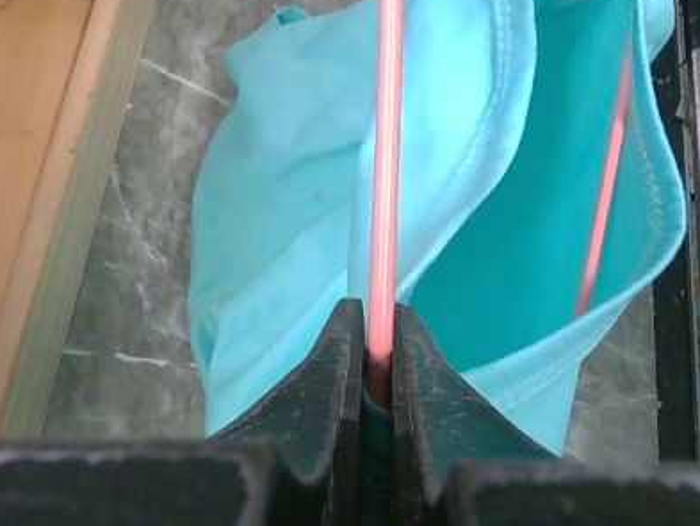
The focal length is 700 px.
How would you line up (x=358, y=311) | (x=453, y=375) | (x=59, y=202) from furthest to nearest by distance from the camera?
(x=59, y=202) > (x=358, y=311) > (x=453, y=375)

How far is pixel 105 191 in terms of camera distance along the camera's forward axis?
441 millimetres

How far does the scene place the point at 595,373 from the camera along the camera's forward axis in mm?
412

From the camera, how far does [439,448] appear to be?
0.077m

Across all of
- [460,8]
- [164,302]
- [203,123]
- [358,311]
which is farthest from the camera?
[203,123]

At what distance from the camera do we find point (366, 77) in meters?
0.421

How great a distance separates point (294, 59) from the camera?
437 mm

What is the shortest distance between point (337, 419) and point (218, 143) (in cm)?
36.5

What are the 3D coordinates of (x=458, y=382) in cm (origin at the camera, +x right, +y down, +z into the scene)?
(1.6, 1.7, 10.0)

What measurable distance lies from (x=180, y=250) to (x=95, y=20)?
0.147 meters

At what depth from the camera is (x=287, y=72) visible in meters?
0.435

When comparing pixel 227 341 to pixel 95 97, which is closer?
pixel 227 341

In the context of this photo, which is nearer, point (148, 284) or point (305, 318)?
point (305, 318)

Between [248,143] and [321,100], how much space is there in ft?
0.168

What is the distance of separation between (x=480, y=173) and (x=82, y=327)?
30.5cm

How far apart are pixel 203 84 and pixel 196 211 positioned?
0.100 meters

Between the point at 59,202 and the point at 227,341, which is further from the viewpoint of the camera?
the point at 59,202

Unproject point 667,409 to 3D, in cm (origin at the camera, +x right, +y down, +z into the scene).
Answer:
(19.1, 8.8, 41.2)

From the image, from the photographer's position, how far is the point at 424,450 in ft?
0.249

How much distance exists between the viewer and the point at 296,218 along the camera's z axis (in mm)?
399

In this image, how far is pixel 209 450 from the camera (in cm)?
3.6

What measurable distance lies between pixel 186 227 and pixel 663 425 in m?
0.312

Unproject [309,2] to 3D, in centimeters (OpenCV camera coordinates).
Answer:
(-2.9, -18.4, 48.8)
